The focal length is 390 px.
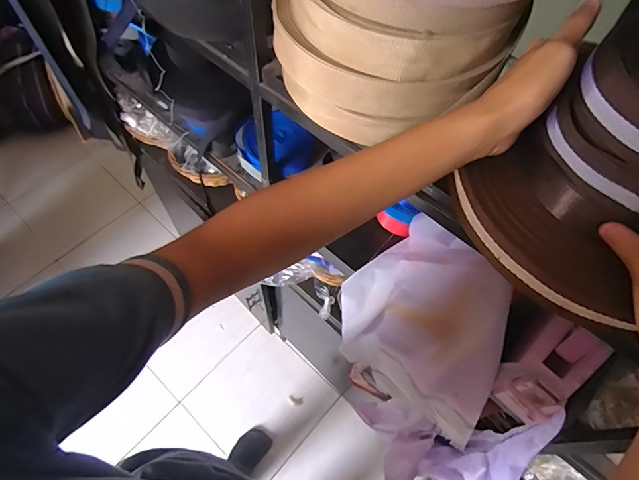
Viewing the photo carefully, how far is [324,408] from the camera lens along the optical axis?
136.6cm

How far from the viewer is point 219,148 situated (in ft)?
2.299

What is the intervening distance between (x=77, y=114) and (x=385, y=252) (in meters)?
0.766

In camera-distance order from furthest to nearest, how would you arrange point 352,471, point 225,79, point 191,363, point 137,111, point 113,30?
point 191,363
point 352,471
point 137,111
point 225,79
point 113,30

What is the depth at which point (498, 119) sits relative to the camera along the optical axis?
0.286 meters

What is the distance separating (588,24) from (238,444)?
1.399m

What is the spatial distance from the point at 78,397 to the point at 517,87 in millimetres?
349

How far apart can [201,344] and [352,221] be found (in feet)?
4.178

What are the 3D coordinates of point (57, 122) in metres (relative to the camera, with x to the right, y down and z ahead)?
(-1.195, -0.533, 1.794)

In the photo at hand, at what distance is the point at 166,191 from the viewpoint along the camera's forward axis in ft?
3.928

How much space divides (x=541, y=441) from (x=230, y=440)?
1.049 metres

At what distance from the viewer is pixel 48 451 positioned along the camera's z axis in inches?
8.55

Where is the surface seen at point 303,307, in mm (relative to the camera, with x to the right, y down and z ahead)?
(-61, 256, 1484)

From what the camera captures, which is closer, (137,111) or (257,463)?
(137,111)

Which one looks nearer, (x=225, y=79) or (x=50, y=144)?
(x=225, y=79)

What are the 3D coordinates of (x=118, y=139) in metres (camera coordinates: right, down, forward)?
(-0.521, -0.260, 1.020)

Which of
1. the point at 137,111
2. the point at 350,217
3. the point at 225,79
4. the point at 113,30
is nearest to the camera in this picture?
the point at 350,217

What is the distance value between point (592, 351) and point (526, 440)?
0.169 meters

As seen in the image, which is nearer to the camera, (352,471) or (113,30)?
(113,30)

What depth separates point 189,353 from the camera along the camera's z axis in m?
1.427

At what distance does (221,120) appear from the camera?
2.212 feet

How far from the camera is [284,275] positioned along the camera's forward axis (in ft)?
2.499

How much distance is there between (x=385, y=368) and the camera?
0.647 metres
